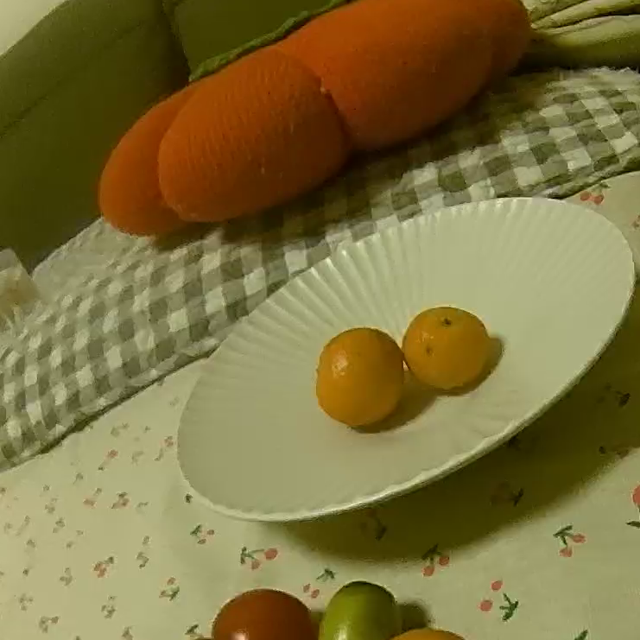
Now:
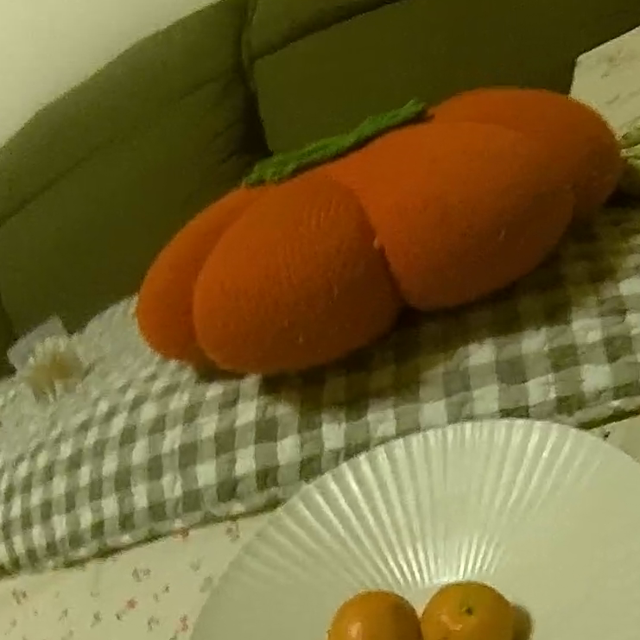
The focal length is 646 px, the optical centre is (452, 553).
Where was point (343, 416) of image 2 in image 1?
[303, 244]
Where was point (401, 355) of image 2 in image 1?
[351, 189]
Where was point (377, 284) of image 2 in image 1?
[327, 122]
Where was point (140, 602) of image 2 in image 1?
[121, 449]
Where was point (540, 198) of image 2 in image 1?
[463, 42]
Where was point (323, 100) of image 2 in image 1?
[244, 31]
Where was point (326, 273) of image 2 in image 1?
[281, 117]
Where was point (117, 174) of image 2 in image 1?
[49, 127]
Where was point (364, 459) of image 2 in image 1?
[329, 261]
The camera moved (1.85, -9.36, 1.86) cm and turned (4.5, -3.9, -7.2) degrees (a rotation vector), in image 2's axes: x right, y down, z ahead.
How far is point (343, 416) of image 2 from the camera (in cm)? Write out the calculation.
Same point in image 1: (303, 244)
Lens distortion: too large to triangulate
Depth by eye ≈ 36.5 cm
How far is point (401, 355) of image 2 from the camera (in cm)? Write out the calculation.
Same point in image 1: (351, 189)
Lens distortion: too large to triangulate
Depth by eye ≈ 36.9 cm
